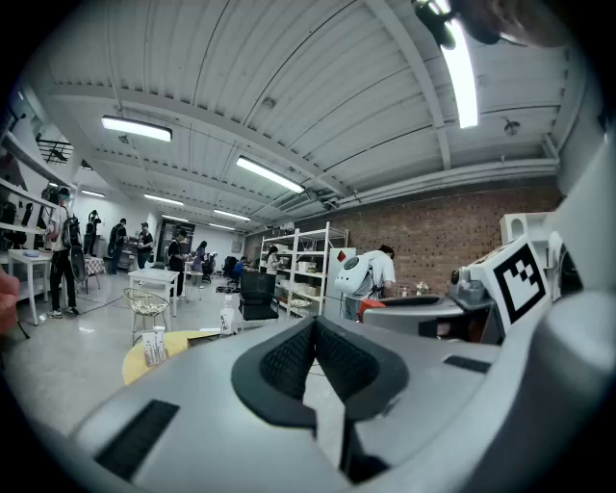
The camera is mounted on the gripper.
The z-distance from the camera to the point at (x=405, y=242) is 84 in.
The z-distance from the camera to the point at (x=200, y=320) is 80 in.
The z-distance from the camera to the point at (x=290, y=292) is 119 in.
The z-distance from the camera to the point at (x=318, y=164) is 93 in.
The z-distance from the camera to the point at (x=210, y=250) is 214 in.
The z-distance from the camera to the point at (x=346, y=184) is 113 in.
